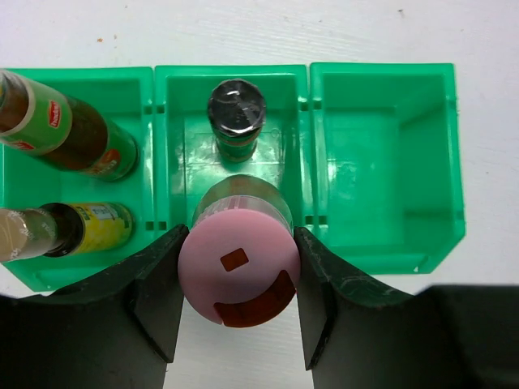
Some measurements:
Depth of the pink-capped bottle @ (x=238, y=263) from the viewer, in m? 0.118
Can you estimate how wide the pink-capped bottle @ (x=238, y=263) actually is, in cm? 4.4
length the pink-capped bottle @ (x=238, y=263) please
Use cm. 6.7
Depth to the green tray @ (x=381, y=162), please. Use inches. 12.9
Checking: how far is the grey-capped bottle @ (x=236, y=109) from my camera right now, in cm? 21.5
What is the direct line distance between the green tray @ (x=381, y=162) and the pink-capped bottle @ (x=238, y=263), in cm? 25.8
